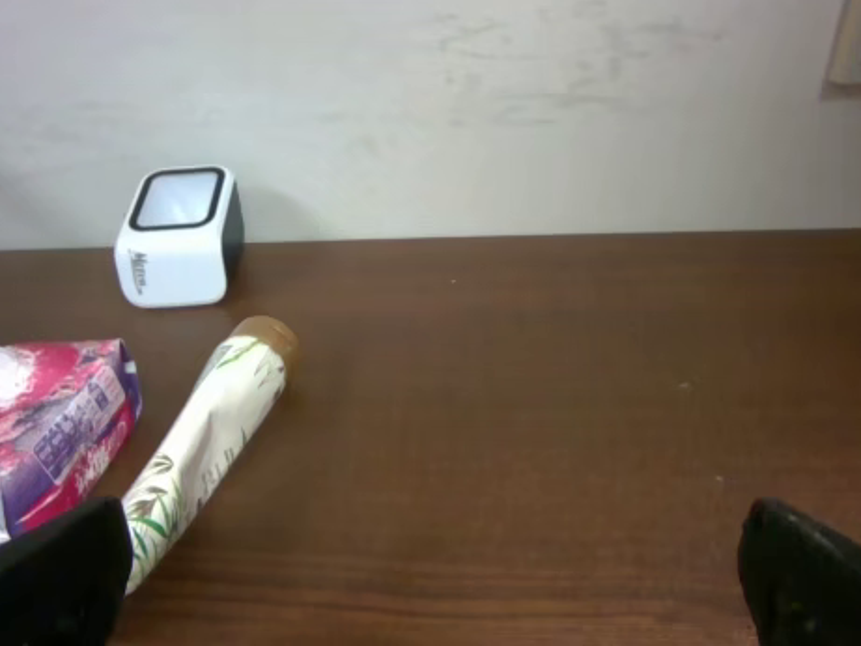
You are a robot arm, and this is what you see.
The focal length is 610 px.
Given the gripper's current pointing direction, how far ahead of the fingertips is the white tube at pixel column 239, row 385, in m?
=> Roughly 0.221 metres.
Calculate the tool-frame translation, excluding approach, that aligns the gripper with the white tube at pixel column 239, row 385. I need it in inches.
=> You'd move 4.2 inches to the left and 4.4 inches down.
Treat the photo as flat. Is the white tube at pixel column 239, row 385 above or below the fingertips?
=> In the photo, the white tube at pixel column 239, row 385 is above the fingertips.
